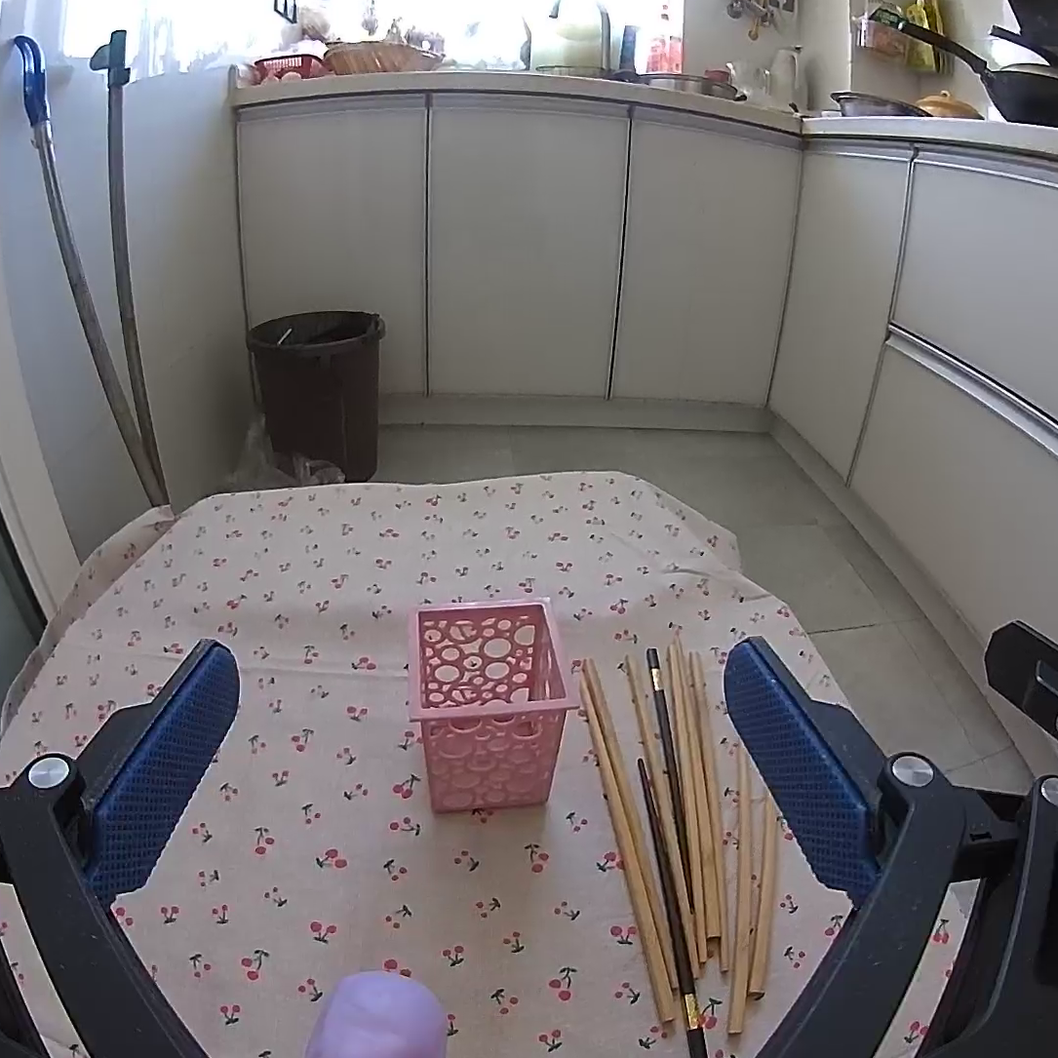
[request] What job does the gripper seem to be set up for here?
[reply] It seems to be about to put the loose chopsticks into the pink basket.
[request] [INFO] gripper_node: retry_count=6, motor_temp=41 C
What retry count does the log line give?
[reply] 6 retries
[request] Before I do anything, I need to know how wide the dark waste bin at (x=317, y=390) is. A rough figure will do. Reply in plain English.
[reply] That'd be about 0.22 meters.
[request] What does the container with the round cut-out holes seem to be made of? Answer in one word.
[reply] Plastic
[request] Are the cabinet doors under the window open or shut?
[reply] The cabinet doors are shut.
